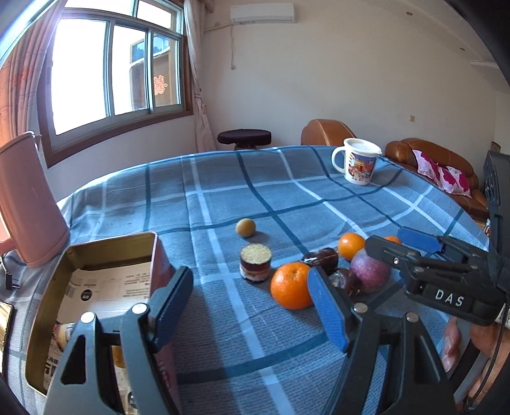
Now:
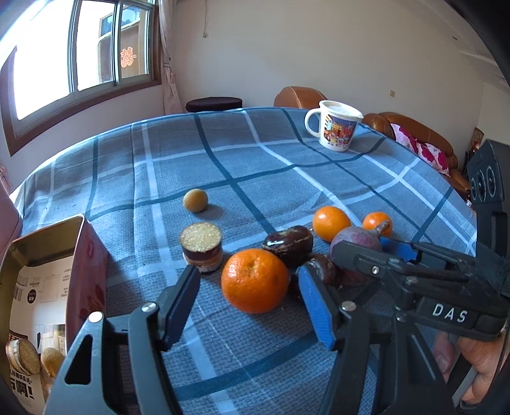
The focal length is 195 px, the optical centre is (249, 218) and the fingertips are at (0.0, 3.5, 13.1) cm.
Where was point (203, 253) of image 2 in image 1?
[259, 265]
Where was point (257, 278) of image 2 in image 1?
[298, 283]
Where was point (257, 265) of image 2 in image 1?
[298, 273]
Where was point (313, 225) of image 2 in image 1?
[338, 248]
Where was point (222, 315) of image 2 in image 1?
[270, 312]
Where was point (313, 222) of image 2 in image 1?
[338, 246]
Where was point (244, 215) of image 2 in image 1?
[285, 240]
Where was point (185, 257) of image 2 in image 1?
[243, 269]
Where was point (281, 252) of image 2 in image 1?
[315, 265]
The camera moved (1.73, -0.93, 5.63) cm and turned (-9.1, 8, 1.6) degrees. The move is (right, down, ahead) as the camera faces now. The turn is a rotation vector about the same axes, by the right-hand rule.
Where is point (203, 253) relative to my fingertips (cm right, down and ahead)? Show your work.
In image 1: (259, 265)
Lens distortion: small
Without the rotation = (259, 265) rotated by (9.1, -8, -1.6) degrees = (233, 233)
Disparity in x = 233 - 203 = 30 px
Pixels from centre = 233 - 249 = -16 px
Depth = (focal length * move right - pixels from centre * move ahead) / disparity = (195 * 1.73 - (-16) * 5.63) / 30 = (337.35 - (-90.08)) / 30 = 427.43 / 30 = 14.2 cm
Right of the camera = (x - centre x) * depth / focal length = (203 - 249) * 14.2 / 195 = -3.3 cm
Down from the camera = (y - centre y) * depth / focal length = (253 - 218) * 14.2 / 195 = 2.5 cm
From the fingertips = (right, down, depth) - fingertips = (-3.3, 2.5, 14.2) - (0.0, 3.5, 13.1) = (-3.3, -1.0, 1.1) cm
If I closed now, would that point be between the fingertips? maybe
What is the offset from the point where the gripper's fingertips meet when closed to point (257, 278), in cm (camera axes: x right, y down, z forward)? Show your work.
In image 1: (298, 283)
Lens distortion: too large to triangulate
Estimated depth: about 11.9 cm
Right of the camera = (x - centre x) * depth / focal length = (257 - 249) * 11.9 / 195 = 0.5 cm
Down from the camera = (y - centre y) * depth / focal length = (278 - 218) * 11.9 / 195 = 3.7 cm
From the fingertips = (right, down, depth) - fingertips = (0.5, 3.7, 11.9) - (0.0, 3.5, 13.1) = (0.5, 0.2, -1.2) cm
If I closed now, would that point be between the fingertips? yes
